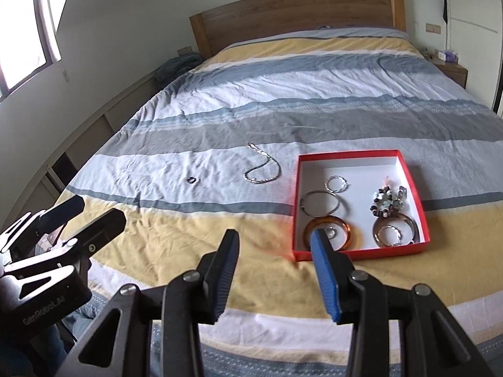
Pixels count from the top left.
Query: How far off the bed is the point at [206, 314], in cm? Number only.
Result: 23
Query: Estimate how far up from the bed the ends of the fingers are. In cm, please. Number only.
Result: 18
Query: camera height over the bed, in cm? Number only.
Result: 30
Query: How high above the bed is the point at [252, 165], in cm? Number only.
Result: 0
